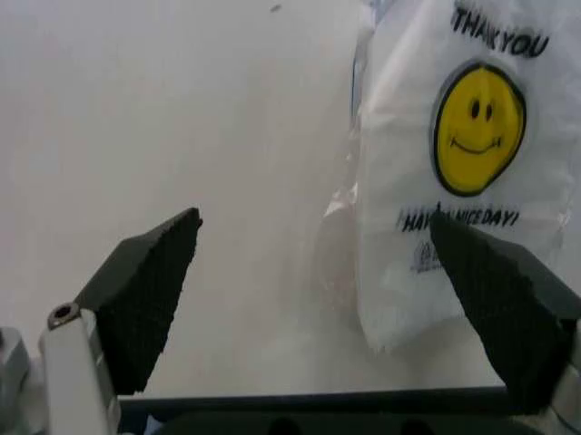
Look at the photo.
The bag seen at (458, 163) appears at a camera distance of 32.5 centimetres.
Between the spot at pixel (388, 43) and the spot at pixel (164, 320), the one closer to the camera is the spot at pixel (164, 320).
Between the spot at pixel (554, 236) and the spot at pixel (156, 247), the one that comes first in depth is the spot at pixel (156, 247).
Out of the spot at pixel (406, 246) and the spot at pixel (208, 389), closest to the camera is the spot at pixel (406, 246).
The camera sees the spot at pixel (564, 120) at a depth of 36.7 centimetres.
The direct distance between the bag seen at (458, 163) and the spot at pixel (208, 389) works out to 38.3 centimetres.
